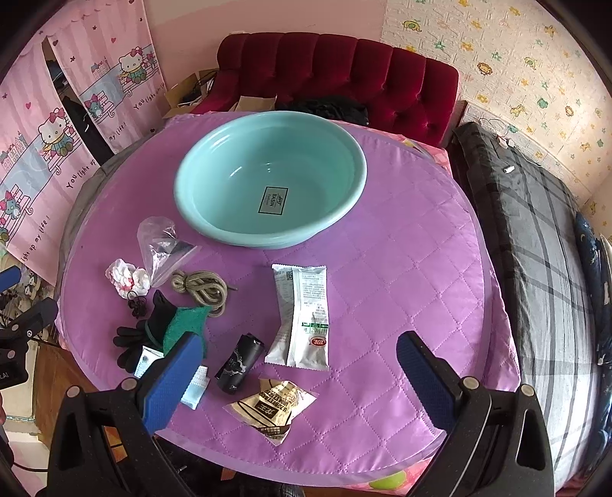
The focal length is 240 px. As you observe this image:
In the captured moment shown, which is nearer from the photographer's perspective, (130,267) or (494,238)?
(130,267)

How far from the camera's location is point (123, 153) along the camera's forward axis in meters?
0.432

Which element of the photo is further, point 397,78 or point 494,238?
point 397,78

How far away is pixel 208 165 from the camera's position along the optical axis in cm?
34.1

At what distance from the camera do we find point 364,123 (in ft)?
2.926

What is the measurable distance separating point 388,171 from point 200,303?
401 millimetres

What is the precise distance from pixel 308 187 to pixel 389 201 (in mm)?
142

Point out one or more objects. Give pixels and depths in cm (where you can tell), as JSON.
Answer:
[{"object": "grey sachet", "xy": [304, 314], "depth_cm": 26.8}, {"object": "green cloth", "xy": [186, 325], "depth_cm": 25.5}, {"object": "plaid cover", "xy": [536, 237]}, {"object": "clear zip bag", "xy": [161, 249]}, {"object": "black pouch", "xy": [237, 363], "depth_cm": 25.5}, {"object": "black glove", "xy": [132, 344], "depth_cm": 26.1}]

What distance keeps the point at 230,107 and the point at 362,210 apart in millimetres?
1041

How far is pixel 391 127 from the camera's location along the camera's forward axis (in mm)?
974

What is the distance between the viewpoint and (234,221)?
14.10 inches

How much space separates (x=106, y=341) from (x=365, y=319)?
415mm

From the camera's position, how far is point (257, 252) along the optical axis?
34.3 cm

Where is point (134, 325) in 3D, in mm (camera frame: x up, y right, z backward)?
(-94, -262, -291)

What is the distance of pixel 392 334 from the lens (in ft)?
0.923

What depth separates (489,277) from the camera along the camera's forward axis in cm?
30.7

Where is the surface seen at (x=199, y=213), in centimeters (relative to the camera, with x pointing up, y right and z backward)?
(6.5, -12.9, -27.1)

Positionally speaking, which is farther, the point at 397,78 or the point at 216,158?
the point at 397,78
